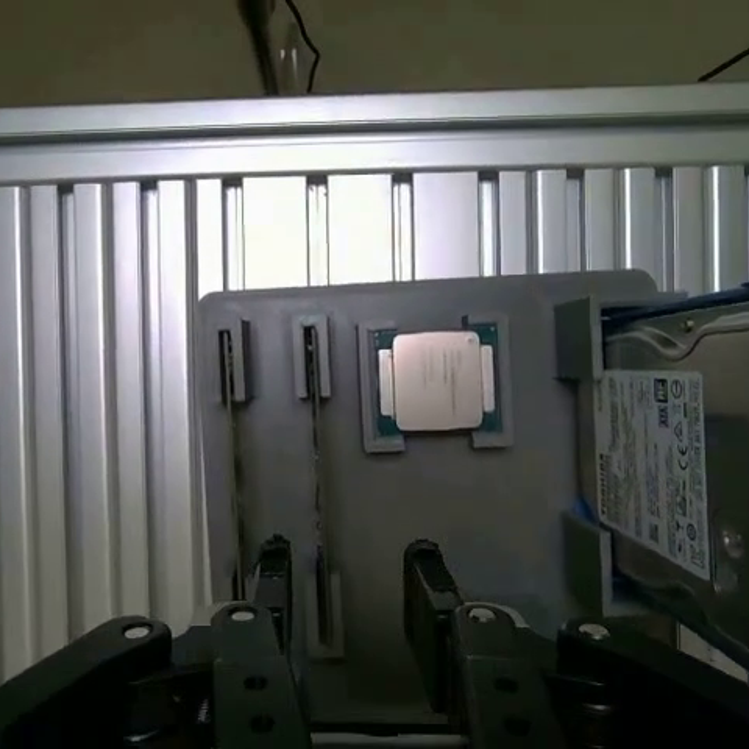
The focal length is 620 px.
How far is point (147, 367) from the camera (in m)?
0.292
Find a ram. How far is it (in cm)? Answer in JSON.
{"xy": [314, 500], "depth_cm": 27.6}
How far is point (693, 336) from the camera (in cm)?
18.2
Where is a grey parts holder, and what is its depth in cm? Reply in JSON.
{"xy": [501, 517], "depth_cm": 27.3}
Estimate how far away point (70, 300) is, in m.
0.295
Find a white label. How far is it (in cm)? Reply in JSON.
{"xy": [648, 470], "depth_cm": 20.6}
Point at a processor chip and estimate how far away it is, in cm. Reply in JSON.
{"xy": [434, 379], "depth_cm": 26.0}
